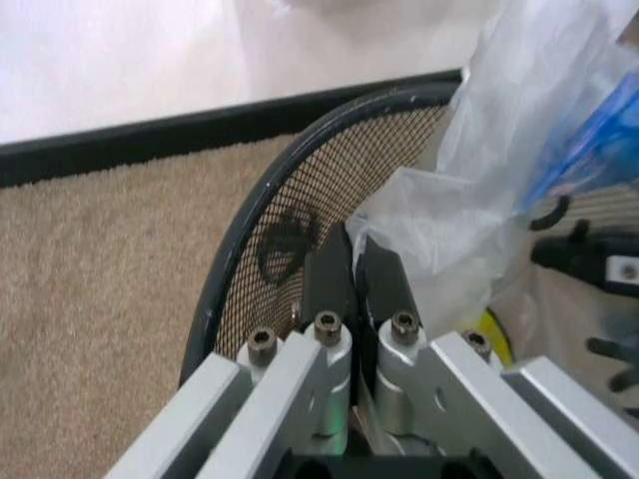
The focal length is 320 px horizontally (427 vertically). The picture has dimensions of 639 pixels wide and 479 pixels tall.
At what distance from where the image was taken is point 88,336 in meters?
0.358

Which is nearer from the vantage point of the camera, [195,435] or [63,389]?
[195,435]

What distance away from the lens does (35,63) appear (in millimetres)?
313

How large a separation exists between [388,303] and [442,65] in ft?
1.513

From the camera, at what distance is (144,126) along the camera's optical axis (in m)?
0.396

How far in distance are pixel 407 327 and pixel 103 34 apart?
362 mm

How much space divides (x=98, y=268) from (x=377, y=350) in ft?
1.338

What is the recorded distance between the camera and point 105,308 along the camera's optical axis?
1.216 feet

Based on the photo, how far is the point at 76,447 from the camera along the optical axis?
1.045 feet

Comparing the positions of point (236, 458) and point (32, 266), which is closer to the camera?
point (236, 458)

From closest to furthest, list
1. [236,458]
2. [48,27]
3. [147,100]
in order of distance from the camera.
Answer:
[236,458] < [48,27] < [147,100]

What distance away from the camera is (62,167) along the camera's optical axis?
40.7cm

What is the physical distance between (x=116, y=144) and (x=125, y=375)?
212mm

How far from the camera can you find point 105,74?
1.105ft

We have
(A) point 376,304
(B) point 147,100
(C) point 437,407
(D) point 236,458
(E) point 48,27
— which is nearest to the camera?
(D) point 236,458

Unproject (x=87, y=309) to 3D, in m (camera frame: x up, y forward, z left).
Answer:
(-0.060, 0.368, 0.264)

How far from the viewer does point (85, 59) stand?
0.322 m

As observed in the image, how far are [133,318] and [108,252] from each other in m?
0.077

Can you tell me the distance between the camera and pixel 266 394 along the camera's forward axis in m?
0.068

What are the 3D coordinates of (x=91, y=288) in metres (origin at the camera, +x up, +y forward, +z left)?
(-0.043, 0.378, 0.266)

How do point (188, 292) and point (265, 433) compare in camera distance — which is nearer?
point (265, 433)

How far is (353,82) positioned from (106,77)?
11.64 inches

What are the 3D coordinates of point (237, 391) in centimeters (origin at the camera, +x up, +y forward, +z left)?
(-2.7, 7.7, 1.9)
